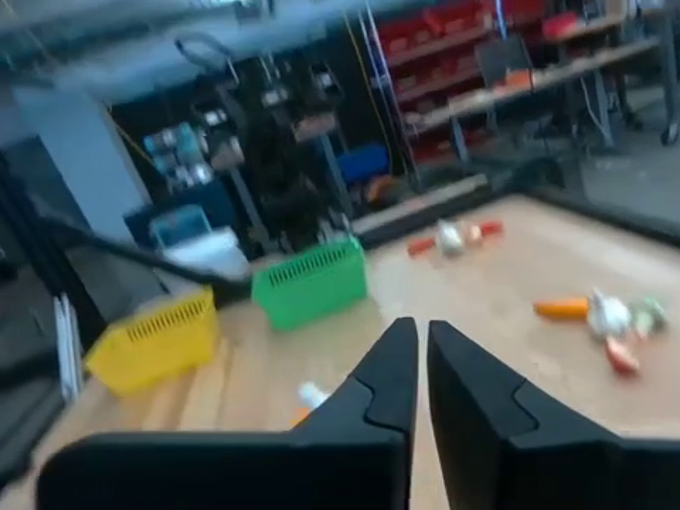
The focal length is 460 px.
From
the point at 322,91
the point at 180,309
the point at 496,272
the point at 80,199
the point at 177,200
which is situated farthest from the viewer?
the point at 80,199

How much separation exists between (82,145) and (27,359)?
11.905 feet

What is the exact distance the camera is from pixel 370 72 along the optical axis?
3611 mm

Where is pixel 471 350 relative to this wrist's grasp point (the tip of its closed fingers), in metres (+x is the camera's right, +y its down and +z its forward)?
(0.004, -0.001, -0.023)

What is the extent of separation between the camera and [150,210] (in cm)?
267.6

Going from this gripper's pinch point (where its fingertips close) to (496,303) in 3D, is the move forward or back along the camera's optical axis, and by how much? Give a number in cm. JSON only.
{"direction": "forward", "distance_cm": 36.2}

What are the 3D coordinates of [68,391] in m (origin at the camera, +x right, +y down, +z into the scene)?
(-0.367, 0.187, 0.657)

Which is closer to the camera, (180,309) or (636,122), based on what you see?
(180,309)

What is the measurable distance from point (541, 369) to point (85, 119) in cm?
427.3

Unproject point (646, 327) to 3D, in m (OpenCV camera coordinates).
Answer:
(0.242, 0.058, 0.340)

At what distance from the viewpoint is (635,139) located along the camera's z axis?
3532 millimetres

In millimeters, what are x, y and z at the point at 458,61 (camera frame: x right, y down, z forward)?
(950, -1545, 3598)

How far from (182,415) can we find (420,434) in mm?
274

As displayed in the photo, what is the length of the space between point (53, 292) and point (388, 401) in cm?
77.9

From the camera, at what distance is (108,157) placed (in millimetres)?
3933

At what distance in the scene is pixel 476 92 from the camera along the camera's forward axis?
11.900ft

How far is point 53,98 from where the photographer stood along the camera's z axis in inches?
149.55

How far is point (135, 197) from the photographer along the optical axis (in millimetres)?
4017

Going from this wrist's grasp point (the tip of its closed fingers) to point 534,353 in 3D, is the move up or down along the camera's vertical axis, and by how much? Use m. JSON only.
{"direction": "down", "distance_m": 0.065}

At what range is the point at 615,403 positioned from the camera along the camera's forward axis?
11.68 inches

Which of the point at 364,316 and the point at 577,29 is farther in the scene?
the point at 577,29

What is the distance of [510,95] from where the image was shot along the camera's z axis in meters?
3.278

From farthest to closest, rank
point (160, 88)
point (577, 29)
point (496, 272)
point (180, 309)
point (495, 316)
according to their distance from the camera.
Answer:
point (160, 88), point (577, 29), point (180, 309), point (496, 272), point (495, 316)

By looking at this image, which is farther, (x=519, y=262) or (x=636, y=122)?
(x=636, y=122)

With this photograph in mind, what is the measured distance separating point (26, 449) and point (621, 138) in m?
4.370

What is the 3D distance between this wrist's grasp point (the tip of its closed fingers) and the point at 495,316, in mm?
372

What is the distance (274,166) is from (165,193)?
2.344 metres
